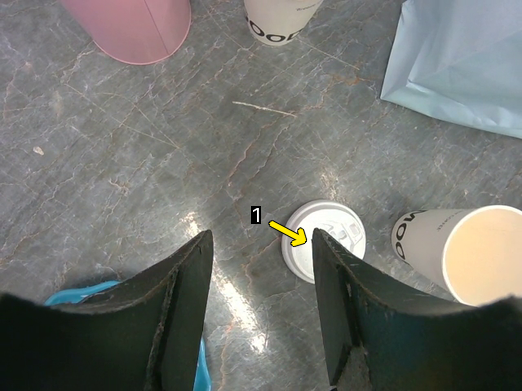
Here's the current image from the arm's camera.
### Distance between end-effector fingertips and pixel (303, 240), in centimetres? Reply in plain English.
Pixel (303, 240) is located 18.6 centimeters from the end effector's fingertips.

